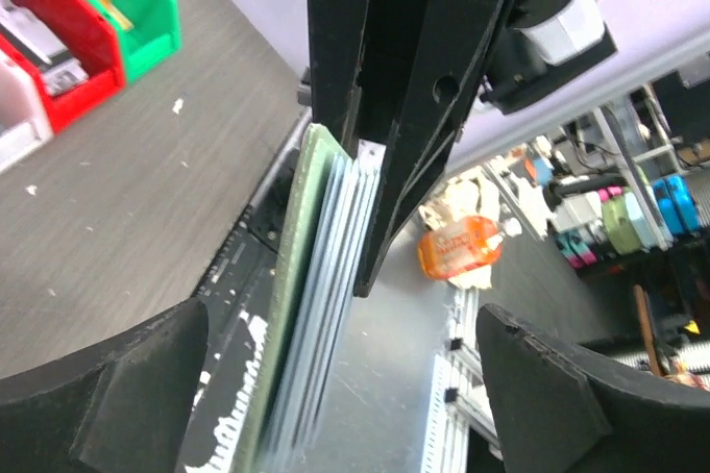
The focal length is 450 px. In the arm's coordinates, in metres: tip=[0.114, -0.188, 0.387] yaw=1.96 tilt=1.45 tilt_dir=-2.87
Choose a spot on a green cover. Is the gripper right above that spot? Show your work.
Green cover: pixel (320, 148)
Spot straight below the gripper: (33, 431)
Gap right in the picture ≈ -0.040 m (measured in the arm's xy plane; from this camera angle, the point appears right of the landing spot)
Gap up in the picture ≈ 0.021 m
Picture right, in the arm's axes = (cos(yaw), sin(yaw)) = (cos(1.96), sin(1.96)) = (-0.379, 0.925)
Picture up, in the arm's axes = (-sin(yaw), cos(yaw)) = (-0.925, -0.379)
Move = gap right * picture right + gap up * picture up = -0.040 * (-0.379, 0.925) + 0.021 * (-0.925, -0.379) = (-0.004, -0.045) m
Target = tip + move = (0.114, -0.188) + (-0.004, -0.045) = (0.110, -0.233) m
Length of the move = sqrt((-0.004)^2 + (-0.045)^2) = 0.045 m
Lined up (within 0.02 m)? 0.045 >= 0.02, so no
